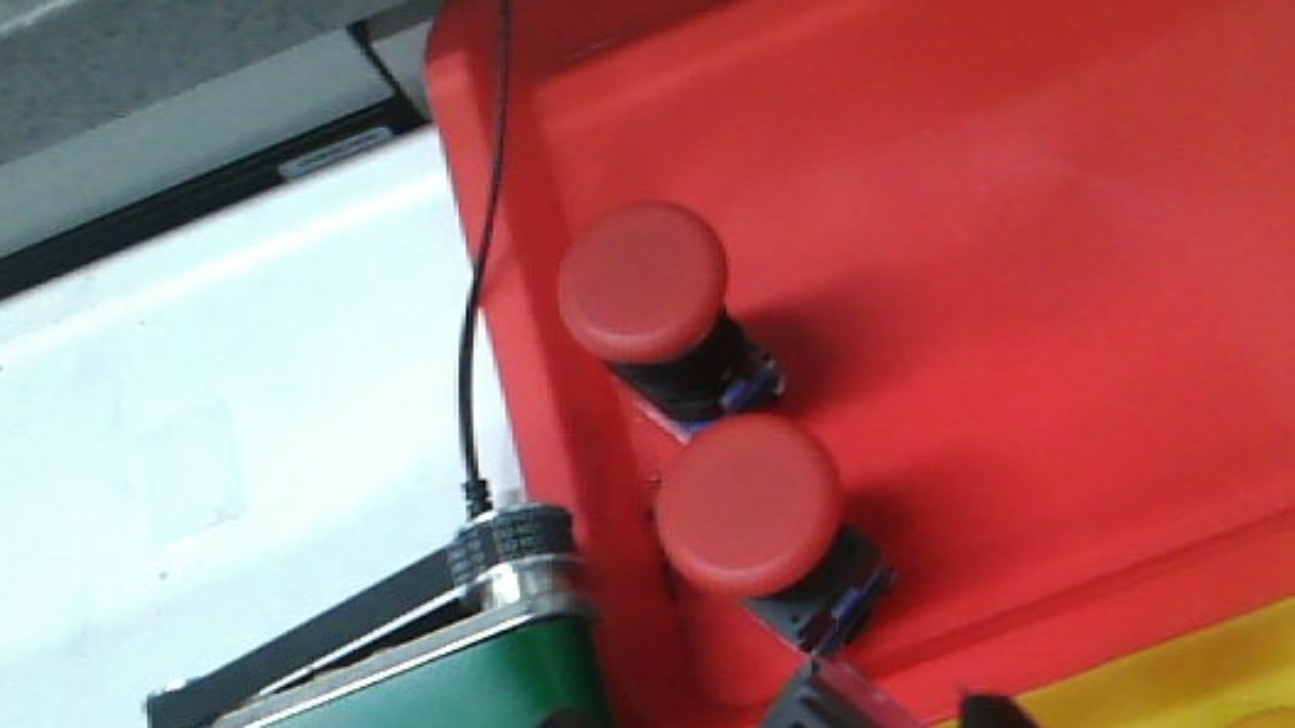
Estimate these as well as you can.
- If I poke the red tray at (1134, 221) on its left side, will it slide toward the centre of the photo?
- No.
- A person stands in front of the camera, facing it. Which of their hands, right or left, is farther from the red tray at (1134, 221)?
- Right.
